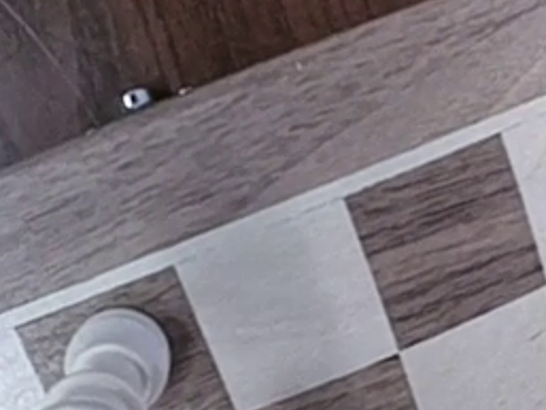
Operator: How far away from the viewer does the point at x=510, y=377 sit?
A. 26.8 cm B. 12.8 cm
Robot: B
Operator: Less than 5 cm from the camera: is that where the point at x=30, y=255 is?
A. No B. Yes
Robot: A
Operator: Quick one: depth of the point at x=45, y=183?
A. 26.0 cm B. 38.6 cm C. 17.4 cm D. 11.7 cm
Robot: D
Operator: From this vantage point, how far off is the point at x=83, y=171?
A. 11.8 cm B. 2.5 cm C. 5.4 cm
Robot: A
Operator: What's the depth of the point at x=470, y=379 in this frame?
A. 12.7 cm B. 27.7 cm
Robot: A
